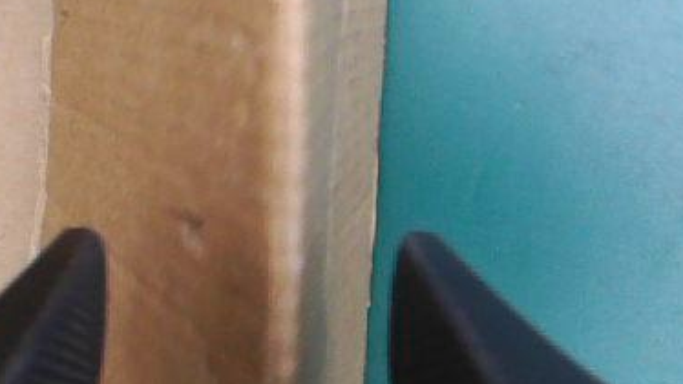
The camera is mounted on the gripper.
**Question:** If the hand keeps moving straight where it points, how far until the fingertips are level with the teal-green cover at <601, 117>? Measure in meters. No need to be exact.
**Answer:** roughly 0.08m

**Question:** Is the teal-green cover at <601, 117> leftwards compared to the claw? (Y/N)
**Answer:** N

